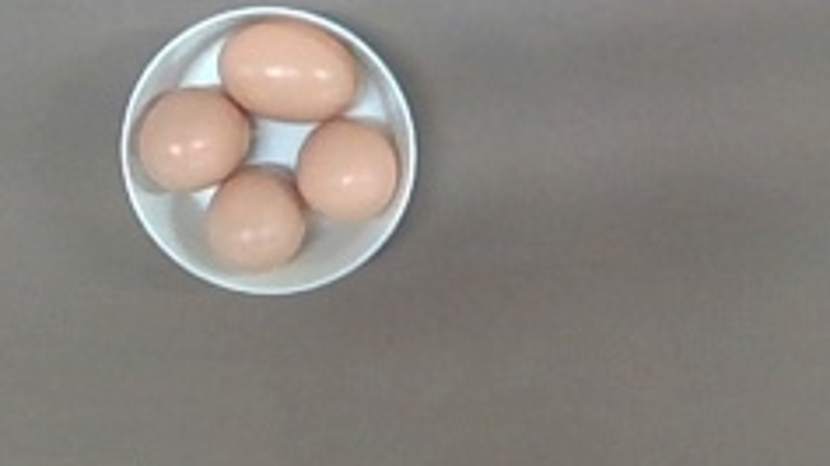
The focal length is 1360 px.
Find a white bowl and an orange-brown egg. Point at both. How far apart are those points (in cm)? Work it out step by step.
White bowl: pixel (334, 247), depth: about 56.3 cm
Orange-brown egg: pixel (194, 138), depth: about 54.5 cm
Difference in the image plane: about 7.2 cm
Depth difference = 56.3 - 54.5 = 1.8 cm
Distance = sqrt(difference in the image plane^2 + depth difference^2) = sqrt(7.2^2 + 1.8^2) = 7.4 cm
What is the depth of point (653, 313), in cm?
60.9
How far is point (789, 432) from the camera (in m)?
0.618
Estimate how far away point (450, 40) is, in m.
0.589
